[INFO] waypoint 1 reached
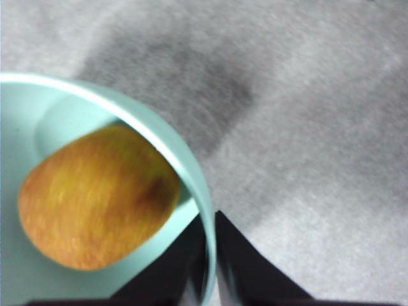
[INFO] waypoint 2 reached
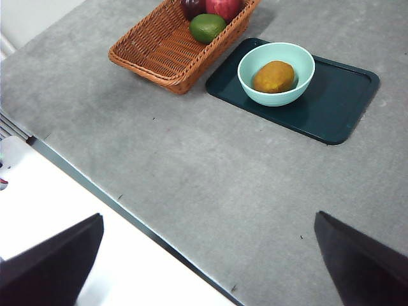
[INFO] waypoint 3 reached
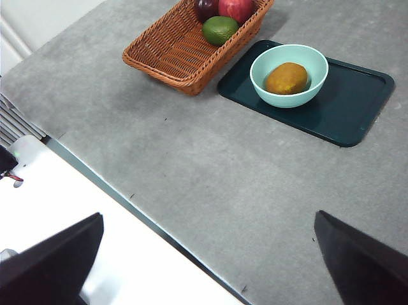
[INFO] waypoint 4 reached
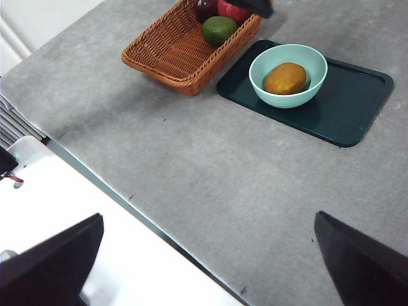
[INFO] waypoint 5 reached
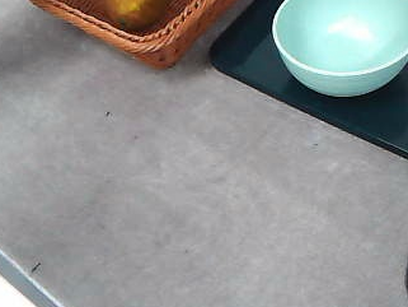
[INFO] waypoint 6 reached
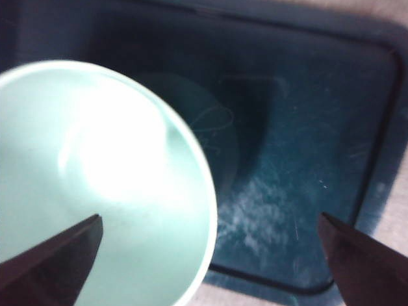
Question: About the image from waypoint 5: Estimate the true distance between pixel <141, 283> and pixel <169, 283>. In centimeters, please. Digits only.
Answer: 2.2

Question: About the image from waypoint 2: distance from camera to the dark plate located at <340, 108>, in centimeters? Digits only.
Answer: 46.0

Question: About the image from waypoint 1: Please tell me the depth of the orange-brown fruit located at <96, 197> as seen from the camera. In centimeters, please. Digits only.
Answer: 10.1

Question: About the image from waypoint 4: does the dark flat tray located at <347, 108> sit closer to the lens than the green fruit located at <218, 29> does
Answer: Yes.

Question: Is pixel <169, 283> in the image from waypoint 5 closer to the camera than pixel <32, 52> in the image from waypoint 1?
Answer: No.

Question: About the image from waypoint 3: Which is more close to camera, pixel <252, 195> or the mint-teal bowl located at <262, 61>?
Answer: pixel <252, 195>

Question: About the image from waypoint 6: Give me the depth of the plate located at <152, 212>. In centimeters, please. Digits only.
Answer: 17.5

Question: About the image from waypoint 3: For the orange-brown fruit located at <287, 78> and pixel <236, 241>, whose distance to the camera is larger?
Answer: orange-brown fruit located at <287, 78>

